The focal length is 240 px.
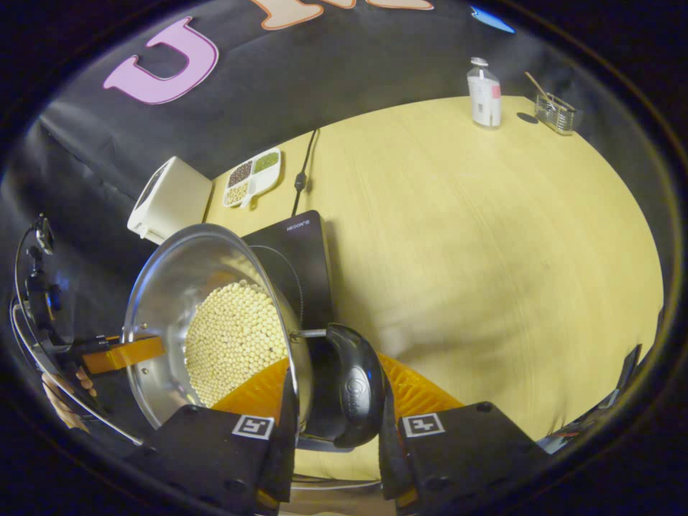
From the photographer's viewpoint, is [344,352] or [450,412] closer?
[450,412]

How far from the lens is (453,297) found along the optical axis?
0.821 ft

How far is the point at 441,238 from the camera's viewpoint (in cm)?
28.7

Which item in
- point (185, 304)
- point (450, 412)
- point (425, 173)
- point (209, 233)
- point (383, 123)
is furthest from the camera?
point (383, 123)

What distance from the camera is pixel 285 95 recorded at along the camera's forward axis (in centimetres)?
36.9

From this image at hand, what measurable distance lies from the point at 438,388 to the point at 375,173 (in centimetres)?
36.9

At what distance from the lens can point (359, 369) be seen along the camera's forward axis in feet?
0.322

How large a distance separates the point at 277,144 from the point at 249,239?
1.154 feet

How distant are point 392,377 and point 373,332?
165mm

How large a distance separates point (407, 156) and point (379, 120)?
16.9cm

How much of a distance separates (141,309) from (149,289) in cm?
3.4

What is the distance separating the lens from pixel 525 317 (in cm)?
20.3

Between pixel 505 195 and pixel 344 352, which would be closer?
pixel 344 352

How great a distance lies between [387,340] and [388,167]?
31.0cm

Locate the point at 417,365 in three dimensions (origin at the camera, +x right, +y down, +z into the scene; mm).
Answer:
(87, 140, 232)

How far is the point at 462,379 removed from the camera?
20.4cm

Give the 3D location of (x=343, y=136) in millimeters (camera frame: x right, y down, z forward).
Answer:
(1, -303, 445)

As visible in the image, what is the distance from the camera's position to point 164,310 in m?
0.218

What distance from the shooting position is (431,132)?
0.372 metres

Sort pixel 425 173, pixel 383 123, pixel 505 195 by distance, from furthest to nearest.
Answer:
pixel 383 123 → pixel 425 173 → pixel 505 195

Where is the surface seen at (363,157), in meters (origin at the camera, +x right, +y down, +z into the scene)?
(0.038, -0.215, 0.398)

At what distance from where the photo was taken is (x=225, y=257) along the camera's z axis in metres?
0.199

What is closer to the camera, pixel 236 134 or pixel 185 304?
pixel 185 304
